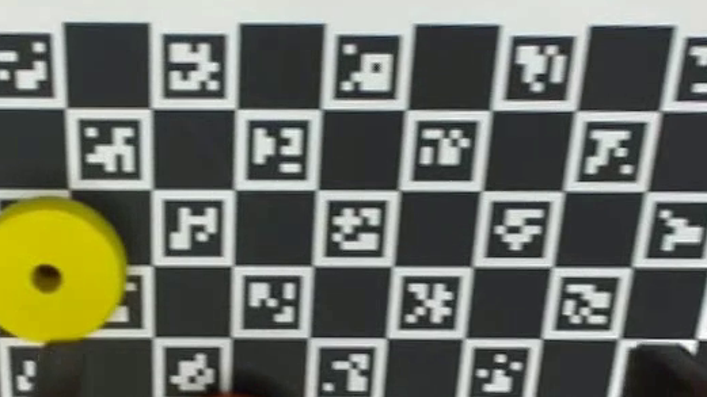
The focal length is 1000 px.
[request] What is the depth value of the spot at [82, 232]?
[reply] Close to 226 millimetres.
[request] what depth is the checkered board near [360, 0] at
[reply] Roughly 230 millimetres from the viewpoint.
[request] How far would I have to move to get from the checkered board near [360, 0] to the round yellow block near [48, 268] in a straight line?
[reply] roughly 97 millimetres
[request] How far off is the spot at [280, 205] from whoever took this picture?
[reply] Looks like 243 millimetres.
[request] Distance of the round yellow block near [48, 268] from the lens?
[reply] 235 millimetres or so.
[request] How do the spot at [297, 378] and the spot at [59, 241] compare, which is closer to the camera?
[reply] Closer: the spot at [59, 241]
